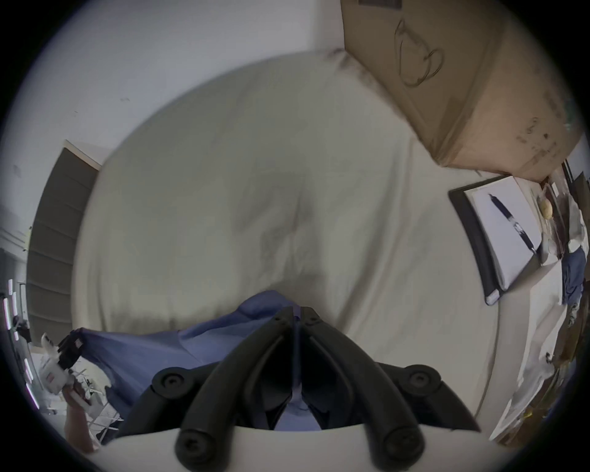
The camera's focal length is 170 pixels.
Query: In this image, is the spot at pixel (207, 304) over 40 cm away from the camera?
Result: no
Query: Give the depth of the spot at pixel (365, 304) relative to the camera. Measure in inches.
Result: Looks like 6 in.
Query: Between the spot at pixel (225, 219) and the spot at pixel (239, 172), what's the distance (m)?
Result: About 0.07 m, straight-line.
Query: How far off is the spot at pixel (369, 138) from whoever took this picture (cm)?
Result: I'd estimate 21 cm.
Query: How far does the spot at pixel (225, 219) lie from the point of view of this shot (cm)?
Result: About 21 cm.
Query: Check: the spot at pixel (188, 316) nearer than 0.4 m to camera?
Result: yes
